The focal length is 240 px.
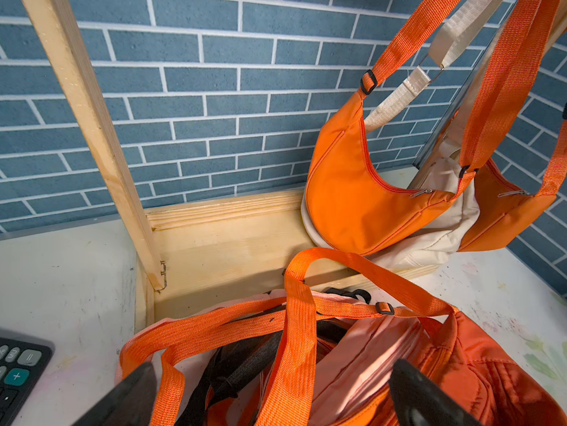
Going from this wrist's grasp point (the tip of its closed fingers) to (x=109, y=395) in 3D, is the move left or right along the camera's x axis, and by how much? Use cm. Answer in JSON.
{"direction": "left", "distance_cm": 4.7}

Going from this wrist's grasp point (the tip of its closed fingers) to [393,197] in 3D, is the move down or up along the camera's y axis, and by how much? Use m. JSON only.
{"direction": "up", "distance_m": 0.079}

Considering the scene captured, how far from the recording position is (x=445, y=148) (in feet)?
1.331

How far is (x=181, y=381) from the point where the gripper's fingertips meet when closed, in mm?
186

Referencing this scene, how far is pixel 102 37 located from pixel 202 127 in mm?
172

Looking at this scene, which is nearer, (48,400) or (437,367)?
(437,367)

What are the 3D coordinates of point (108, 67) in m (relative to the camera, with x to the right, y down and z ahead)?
(-0.251, -0.194, 0.343)

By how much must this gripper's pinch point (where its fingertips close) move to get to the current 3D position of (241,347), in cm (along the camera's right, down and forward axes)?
(-5.5, 12.0, 23.0)

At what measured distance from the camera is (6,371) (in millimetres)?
273

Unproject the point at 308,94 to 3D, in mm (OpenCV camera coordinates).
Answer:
(49, -223, 503)

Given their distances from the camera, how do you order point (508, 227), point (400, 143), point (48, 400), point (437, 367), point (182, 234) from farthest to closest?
point (400, 143), point (182, 234), point (508, 227), point (48, 400), point (437, 367)

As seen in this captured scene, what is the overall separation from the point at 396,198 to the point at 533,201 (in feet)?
0.528

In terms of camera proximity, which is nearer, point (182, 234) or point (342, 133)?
point (342, 133)

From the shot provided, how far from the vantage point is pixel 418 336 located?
28.8 centimetres

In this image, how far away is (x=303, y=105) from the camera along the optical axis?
0.515 m

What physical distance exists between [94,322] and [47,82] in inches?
12.83

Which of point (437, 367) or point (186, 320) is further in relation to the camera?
point (186, 320)

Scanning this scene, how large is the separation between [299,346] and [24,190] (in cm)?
52.2

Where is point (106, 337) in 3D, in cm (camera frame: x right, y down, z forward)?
(-26.1, 17.2, 33.0)

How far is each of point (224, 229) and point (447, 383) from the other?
39.3cm

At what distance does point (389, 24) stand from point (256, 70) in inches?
10.49

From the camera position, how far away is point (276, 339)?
32.7 centimetres

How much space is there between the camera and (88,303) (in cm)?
35.6

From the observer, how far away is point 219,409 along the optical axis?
0.897 feet

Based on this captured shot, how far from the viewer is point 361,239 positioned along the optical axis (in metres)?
0.425

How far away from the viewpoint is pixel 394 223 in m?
0.399

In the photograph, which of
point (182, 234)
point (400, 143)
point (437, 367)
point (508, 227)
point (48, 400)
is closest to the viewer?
point (437, 367)
